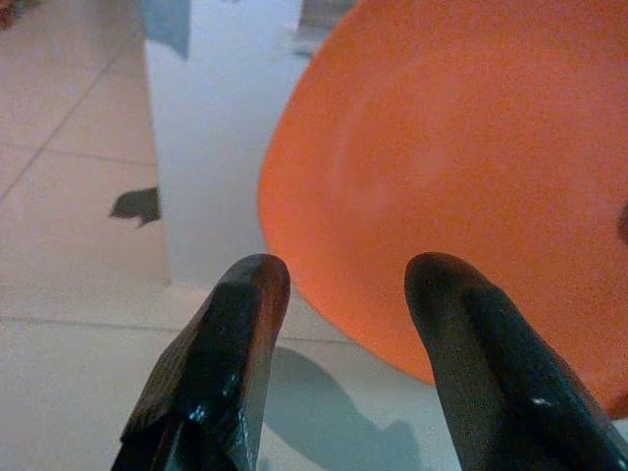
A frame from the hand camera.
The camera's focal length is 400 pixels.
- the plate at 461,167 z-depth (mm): 208
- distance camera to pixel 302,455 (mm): 684
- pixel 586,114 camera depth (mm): 184
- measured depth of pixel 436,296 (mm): 87
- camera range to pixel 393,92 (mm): 215
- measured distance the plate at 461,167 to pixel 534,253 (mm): 55
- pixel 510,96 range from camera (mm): 196
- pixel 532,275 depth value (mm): 191
